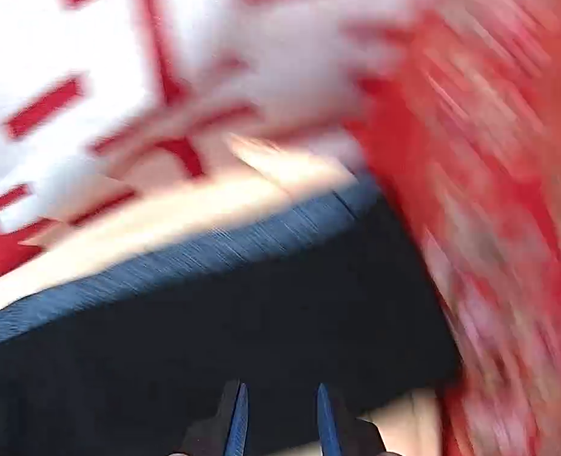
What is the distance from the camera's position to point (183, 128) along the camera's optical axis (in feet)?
0.743

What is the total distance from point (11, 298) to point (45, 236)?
84 millimetres

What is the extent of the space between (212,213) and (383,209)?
0.116 meters

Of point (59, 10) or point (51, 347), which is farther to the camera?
point (51, 347)

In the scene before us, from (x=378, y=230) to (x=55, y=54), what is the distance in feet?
0.724

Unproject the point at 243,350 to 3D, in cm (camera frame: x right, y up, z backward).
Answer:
(-2.1, -6.9, -20.2)

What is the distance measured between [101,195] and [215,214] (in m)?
0.087

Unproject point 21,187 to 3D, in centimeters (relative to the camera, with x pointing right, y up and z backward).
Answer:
(-18.2, 3.8, -21.9)

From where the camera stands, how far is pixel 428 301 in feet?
0.618

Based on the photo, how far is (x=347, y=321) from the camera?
198mm

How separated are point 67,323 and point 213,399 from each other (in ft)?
0.454

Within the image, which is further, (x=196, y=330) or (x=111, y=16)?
(x=196, y=330)

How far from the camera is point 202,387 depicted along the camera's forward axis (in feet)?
0.642

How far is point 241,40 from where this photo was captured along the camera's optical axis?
18.6cm

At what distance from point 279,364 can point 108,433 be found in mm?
121

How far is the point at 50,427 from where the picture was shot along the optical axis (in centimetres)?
20.0

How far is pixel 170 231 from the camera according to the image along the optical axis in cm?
26.1

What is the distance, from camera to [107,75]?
0.184 meters

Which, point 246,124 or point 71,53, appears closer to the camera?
point 71,53

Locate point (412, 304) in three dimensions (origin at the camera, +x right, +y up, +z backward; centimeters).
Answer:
(7.2, -3.9, -19.1)

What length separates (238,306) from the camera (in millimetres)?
218
